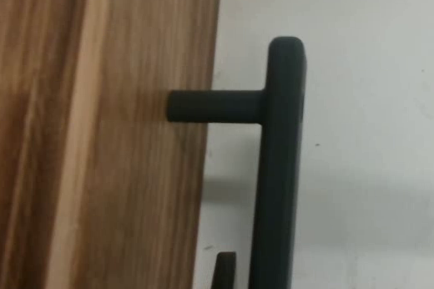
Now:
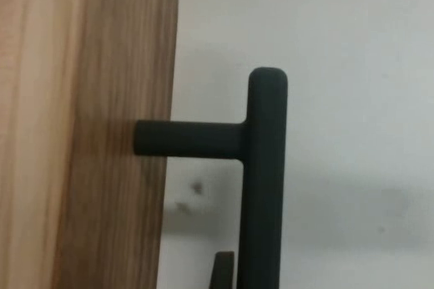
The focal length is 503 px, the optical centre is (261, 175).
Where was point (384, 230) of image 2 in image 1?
out of view
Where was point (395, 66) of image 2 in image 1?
out of view
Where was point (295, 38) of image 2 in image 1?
out of view
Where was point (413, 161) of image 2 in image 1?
out of view
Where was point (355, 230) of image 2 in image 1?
out of view
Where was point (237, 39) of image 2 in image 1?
out of view
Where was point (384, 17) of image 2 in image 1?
out of view
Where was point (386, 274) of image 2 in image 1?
out of view
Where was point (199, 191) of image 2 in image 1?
out of view
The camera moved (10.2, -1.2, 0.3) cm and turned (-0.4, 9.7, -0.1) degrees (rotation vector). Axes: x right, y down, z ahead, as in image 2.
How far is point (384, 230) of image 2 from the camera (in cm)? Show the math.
Same point in image 1: out of view, so can't triangulate
Estimated depth ≈ 24.9 cm
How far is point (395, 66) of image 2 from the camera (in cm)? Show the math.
Same point in image 1: out of view, so can't triangulate
Estimated depth ≈ 26.2 cm
